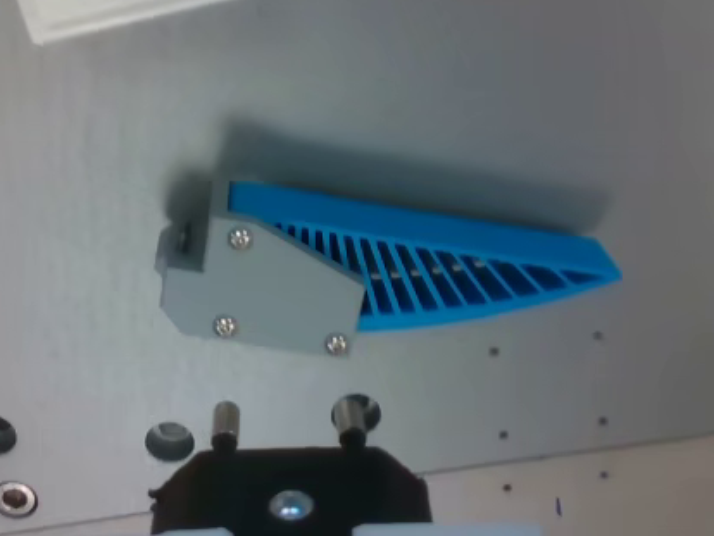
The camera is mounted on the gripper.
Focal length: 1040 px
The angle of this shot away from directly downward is 26 degrees.
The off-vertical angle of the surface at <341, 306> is 87 degrees.
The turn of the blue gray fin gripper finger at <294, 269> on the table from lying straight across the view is 12 degrees.
